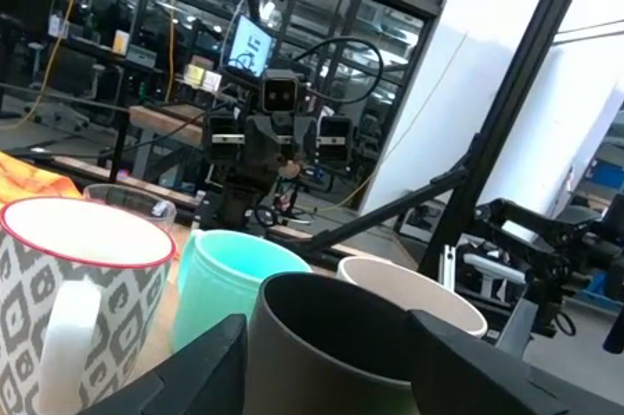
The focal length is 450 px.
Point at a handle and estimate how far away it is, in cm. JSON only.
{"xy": [74, 313], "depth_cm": 18.6}
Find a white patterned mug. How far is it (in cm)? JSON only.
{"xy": [58, 263], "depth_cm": 18.8}
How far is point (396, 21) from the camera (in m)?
4.145
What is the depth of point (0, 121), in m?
3.762
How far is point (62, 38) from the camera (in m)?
3.518
